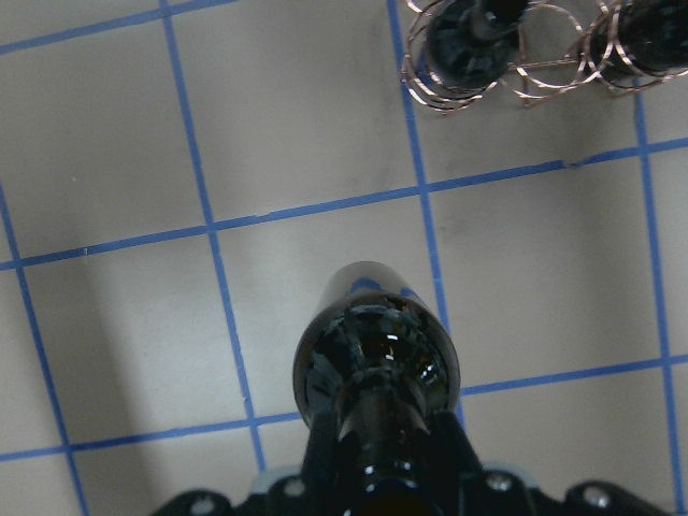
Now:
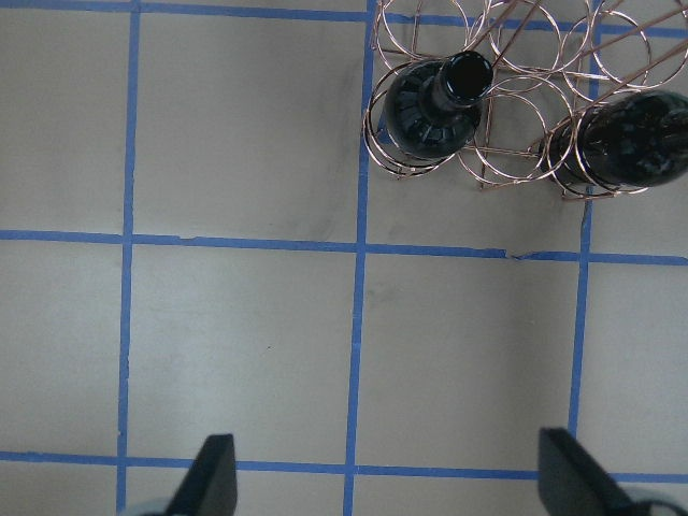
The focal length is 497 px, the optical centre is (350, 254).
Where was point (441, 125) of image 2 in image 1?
[484, 54]
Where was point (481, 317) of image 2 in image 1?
[550, 229]
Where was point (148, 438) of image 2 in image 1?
[270, 398]
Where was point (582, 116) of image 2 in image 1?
[616, 10]
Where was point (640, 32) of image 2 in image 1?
out of view
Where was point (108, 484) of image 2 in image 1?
[245, 444]
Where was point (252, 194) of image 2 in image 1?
[311, 161]
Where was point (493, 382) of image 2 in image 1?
[574, 287]
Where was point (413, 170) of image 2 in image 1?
[461, 102]
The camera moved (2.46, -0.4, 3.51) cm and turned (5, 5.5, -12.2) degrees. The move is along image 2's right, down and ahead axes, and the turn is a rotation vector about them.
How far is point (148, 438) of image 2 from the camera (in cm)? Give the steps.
In image 1: (270, 398)
Lens distortion: small
Corrected for the turn = (270, 398) rotated by (-5, -5.5, 12.2) degrees = (182, 423)
Parallax in x = 182 − 148 = 34 px
Pixels from centre = 182 − 350 = -168 px
Depth = (focal length × move right − pixels from centre × move ahead) ÷ parallax = (497 × 2.46 − (-168) × 3.51) ÷ 34 = (1222.62 − (-589.68)) ÷ 34 = 1812.3 ÷ 34 = 53.3 cm
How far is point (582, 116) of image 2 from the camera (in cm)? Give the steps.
In image 1: (616, 10)
Lens distortion: small
Corrected for the turn = (616, 10) rotated by (-5, -5.5, 12.2) degrees = (587, 123)
Parallax in y = 123 − 116 = 7 px, too small to triangulate
Depth by eye ≈ 41.8 cm
